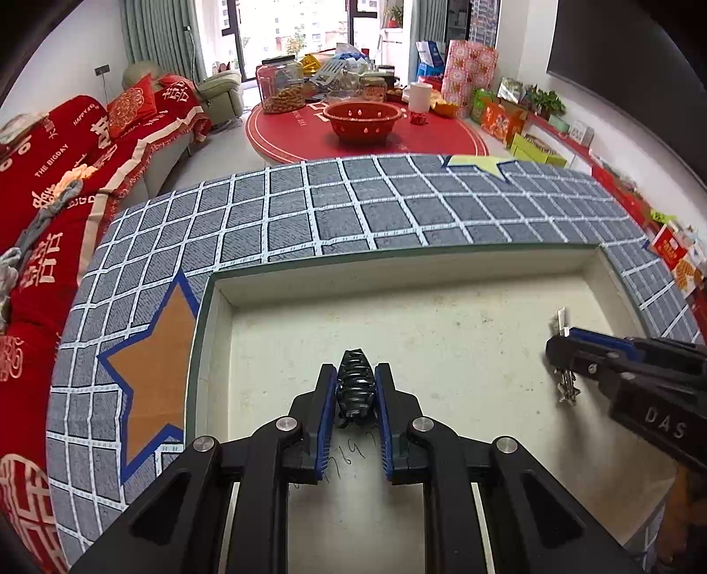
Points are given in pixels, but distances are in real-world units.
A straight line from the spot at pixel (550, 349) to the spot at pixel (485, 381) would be 5.0 centimetres long.
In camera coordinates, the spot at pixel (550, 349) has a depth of 13.4 centimetres.
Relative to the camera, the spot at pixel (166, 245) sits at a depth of 20.6 centimetres.
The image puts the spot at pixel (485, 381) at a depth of 13.5 centimetres.
